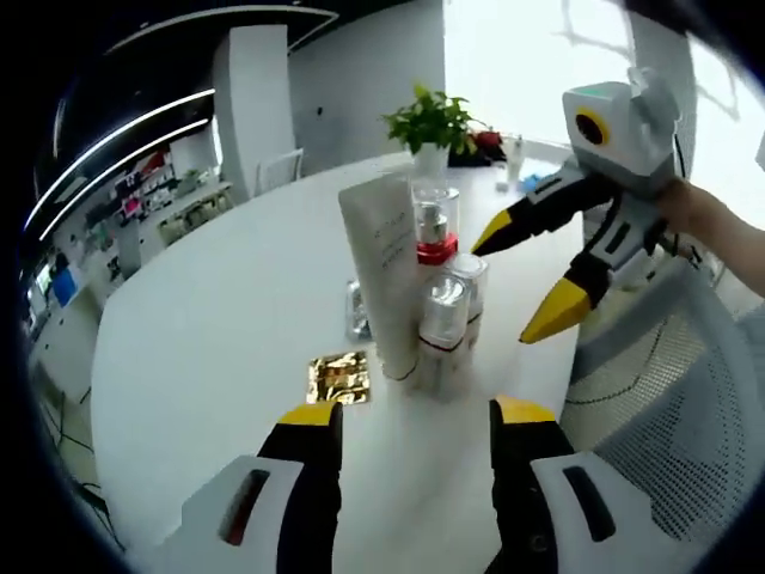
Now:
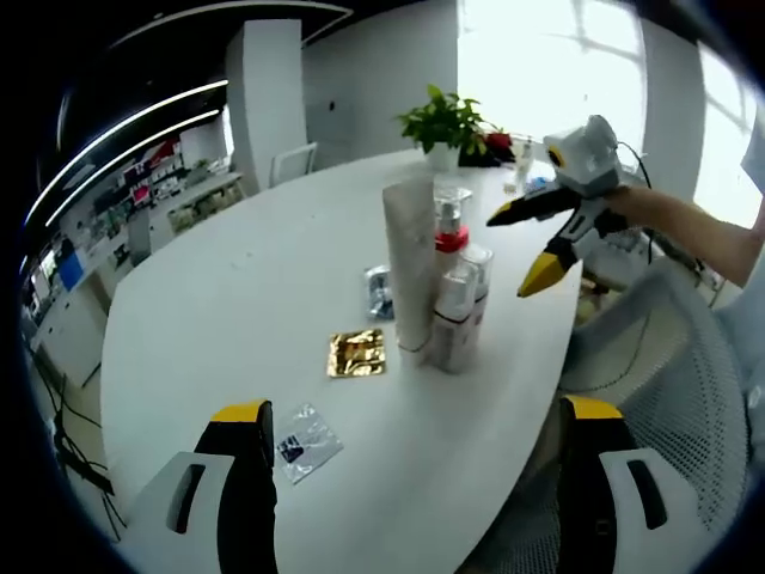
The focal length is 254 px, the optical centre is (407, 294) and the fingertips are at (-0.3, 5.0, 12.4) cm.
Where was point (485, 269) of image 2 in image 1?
[479, 284]
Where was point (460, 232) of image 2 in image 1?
[447, 241]
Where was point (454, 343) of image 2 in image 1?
[444, 372]
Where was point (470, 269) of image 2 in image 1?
[460, 286]
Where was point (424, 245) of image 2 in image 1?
[403, 257]
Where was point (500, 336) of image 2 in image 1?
[495, 356]
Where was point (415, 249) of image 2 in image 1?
[390, 261]
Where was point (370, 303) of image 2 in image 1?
[353, 321]
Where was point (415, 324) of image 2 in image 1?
[397, 350]
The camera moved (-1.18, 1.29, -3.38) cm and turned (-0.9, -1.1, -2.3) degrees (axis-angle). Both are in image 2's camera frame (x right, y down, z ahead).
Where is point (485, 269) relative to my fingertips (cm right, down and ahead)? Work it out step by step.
In image 1: (479, 284)
Lens distortion: small
Without the rotation = (479, 284) rotated by (0.9, 1.1, 2.3) degrees = (485, 283)
Disparity in y = 283 − 269 = 14 px
Pixels from centre = 283 − 294 = -11 px
Depth = (focal length × move down − pixels from centre × move ahead) / disparity = (254 × 1.29 − (-11) × (-3.38)) / 14 = (327.66 − 37.18) / 14 = 290.48 / 14 = 20.7 cm
Right of the camera ≈ 6.6 cm
Down from the camera ≈ -2.1 cm
Offset = (right, down, depth) − fingertips = (6.6, -2.1, 20.7) − (-0.3, 5.0, 12.4) = (6.9, -7.1, 8.3) cm
Between the fingers? no
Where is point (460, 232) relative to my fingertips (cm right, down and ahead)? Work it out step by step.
In image 1: (447, 241)
Lens distortion: small
Without the rotation = (447, 241) rotated by (0.9, 1.1, 2.3) degrees = (454, 238)
Disparity in x = 454 − 460 = -6 px, too small to triangulate
Depth by eye ≈ 21.5 cm
Right of the camera ≈ 4.7 cm
Down from the camera ≈ -5.4 cm
Offset = (right, down, depth) − fingertips = (4.7, -5.4, 21.5) − (-0.3, 5.0, 12.4) = (5.0, -10.4, 9.1) cm
Between the fingers? no
